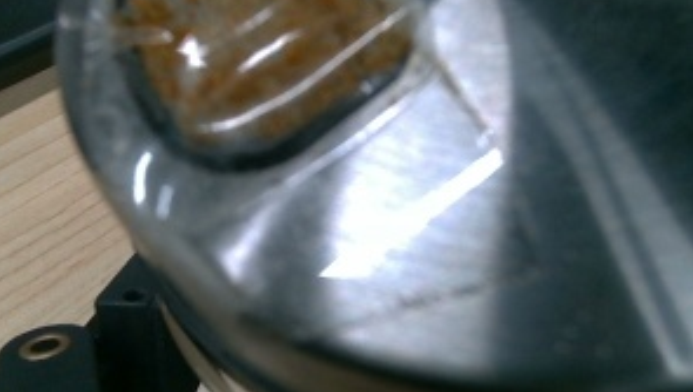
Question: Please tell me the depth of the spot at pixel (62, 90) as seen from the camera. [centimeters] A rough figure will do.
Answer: about 13 cm

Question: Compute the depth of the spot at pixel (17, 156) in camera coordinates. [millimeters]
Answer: about 125 mm

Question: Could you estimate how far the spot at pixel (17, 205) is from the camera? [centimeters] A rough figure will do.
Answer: about 12 cm

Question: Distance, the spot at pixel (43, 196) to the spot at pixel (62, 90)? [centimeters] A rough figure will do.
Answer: about 3 cm

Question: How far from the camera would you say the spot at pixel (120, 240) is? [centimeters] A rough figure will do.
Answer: about 11 cm

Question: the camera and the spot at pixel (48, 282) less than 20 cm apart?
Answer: yes

